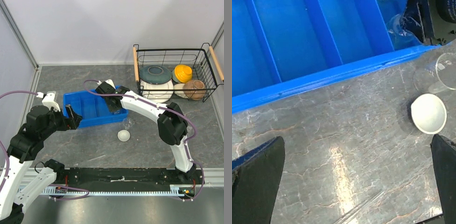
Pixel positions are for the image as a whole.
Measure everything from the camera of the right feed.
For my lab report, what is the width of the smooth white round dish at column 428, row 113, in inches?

roughly 2.6 inches

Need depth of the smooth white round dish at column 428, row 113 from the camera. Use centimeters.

roughly 45.5 centimeters

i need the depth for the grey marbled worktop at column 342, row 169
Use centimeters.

roughly 40.4 centimeters

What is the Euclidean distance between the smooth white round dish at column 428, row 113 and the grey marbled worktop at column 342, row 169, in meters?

roughly 0.168 meters

